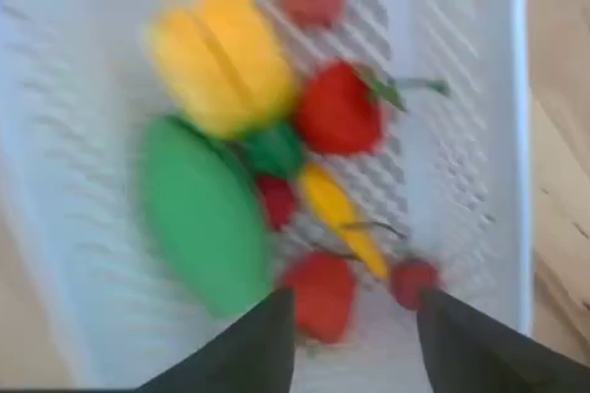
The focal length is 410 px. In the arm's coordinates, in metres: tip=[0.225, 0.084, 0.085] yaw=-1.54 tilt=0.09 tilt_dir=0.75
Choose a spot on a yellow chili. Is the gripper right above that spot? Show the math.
Yellow chili: at (339, 216)
Where the gripper would land: (356, 211)
Error right in the picture ≈ -0.008 m
Error up in the picture ≈ -0.002 m
Picture right, in the arm's axes = (cos(yaw), sin(yaw)) = (cos(-1.54), sin(-1.54)) = (0.031, -1.000)
Picture up, in the arm's axes = (-sin(yaw), cos(yaw)) = (1.000, 0.031)
Move = error right × picture right + error up × picture up = -0.008 × (0.031, -1.000) + (-0.002) × (1.000, 0.031) = (-0.002, 0.008) m
Target = tip + move = (0.225, 0.084) + (-0.002, 0.008) = (0.223, 0.092) m
Distance to move = √((-0.002)² + 0.008²) = 0.008 m
Lined up (within 0.02 m)? 0.008 < 0.02, so yes
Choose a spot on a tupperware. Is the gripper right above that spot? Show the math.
Tupperware: at (477, 150)
Where the gripper would land: (356, 211)
Error right in the picture ≈ 0.058 m
Error up in the picture ≈ 0.029 m
Picture right, in the arm's axes = (cos(yaw), sin(yaw)) = (cos(-1.54), sin(-1.54)) = (0.031, -1.000)
Picture up, in the arm's axes = (-sin(yaw), cos(yaw)) = (1.000, 0.031)
Move = error right × picture right + error up × picture up = 0.058 × (0.031, -1.000) + 0.029 × (1.000, 0.031) = (0.031, -0.057) m
Target = tip + move = (0.225, 0.084) + (0.031, -0.057) = (0.256, 0.027) m
Distance to move = √(0.031² + (-0.057)²) = 0.065 m
Lined up (within 0.02 m)? 0.065 ≥ 0.02, so no
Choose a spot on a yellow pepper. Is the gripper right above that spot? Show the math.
Yellow pepper: at (223, 63)
Where the gripper would land: (356, 211)
Error right in the picture ≈ -0.050 m
Error up in the picture ≈ 0.065 m
Picture right, in the arm's axes = (cos(yaw), sin(yaw)) = (cos(-1.54), sin(-1.54)) = (0.031, -1.000)
Picture up, in the arm's axes = (-sin(yaw), cos(yaw)) = (1.000, 0.031)
Move = error right × picture right + error up × picture up = -0.050 × (0.031, -1.000) + 0.065 × (1.000, 0.031) = (0.063, 0.052) m
Target = tip + move = (0.225, 0.084) + (0.063, 0.052) = (0.288, 0.136) m
Distance to move = √(0.063² + 0.052²) = 0.082 m
Lined up (within 0.02 m)? 0.082 ≥ 0.02, so no
